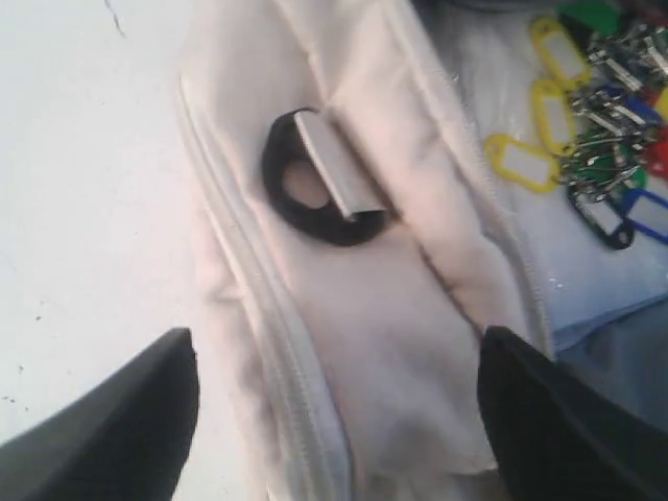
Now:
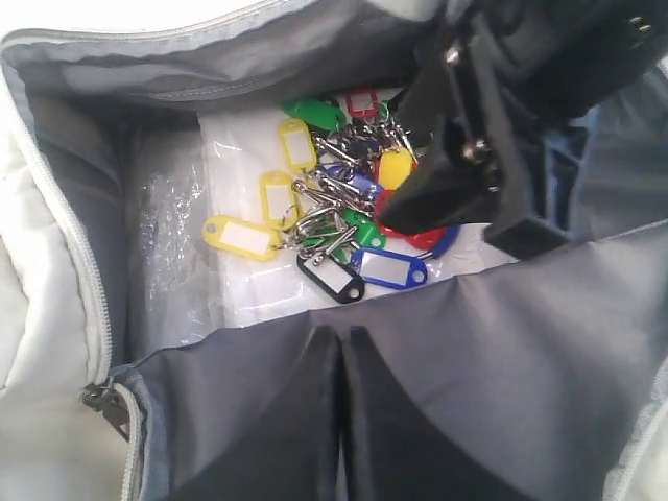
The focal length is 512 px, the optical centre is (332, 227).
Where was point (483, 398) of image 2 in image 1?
out of view
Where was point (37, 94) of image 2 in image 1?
out of view
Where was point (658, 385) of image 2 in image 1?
out of view
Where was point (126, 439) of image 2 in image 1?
out of view
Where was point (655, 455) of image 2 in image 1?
out of view
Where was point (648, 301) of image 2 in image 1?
out of view
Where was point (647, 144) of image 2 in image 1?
out of view
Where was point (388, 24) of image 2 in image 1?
out of view
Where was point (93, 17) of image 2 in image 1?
out of view
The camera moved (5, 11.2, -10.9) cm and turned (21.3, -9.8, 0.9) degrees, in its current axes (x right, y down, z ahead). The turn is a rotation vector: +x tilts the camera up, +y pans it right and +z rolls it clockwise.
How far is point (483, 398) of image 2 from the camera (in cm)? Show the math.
Match in image 1: out of view, so can't triangulate
Estimated depth ≈ 24.8 cm
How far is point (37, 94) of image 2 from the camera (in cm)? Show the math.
Match in image 1: out of view, so can't triangulate
Estimated depth ≈ 27.6 cm
